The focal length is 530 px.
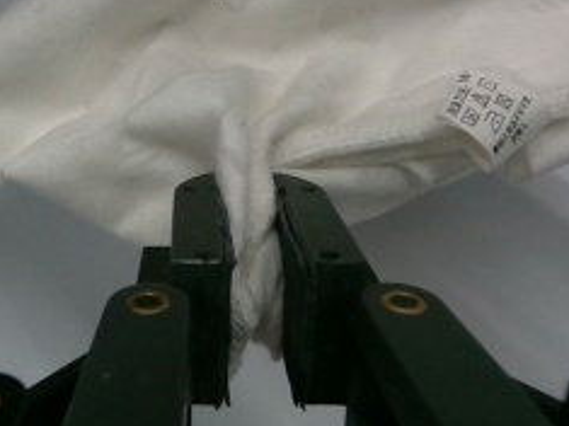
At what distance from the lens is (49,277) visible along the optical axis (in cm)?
16.6

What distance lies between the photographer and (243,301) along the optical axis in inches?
3.54

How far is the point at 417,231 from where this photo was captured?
0.189m

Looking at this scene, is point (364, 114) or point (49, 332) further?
point (49, 332)

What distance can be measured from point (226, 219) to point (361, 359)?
3.3 centimetres

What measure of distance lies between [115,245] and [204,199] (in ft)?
0.300

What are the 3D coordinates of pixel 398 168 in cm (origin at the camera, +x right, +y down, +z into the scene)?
(2.4, -1.0, 11.9)

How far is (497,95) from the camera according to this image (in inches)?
4.36

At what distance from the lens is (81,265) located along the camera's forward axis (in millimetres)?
170

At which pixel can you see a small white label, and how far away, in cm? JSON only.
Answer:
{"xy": [487, 114], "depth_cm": 10.8}

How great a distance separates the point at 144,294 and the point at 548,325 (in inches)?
5.68

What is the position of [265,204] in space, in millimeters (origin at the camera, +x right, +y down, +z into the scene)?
(-4, -2, 98)

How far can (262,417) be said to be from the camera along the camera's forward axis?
15.1cm

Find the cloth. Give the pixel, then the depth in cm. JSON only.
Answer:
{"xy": [245, 221], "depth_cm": 9.5}

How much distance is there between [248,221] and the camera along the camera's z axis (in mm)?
96

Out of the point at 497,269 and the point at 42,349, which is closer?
the point at 42,349

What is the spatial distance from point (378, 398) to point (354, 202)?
0.058 meters

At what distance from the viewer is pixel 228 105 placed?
10.9 cm

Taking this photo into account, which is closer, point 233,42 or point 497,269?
point 233,42
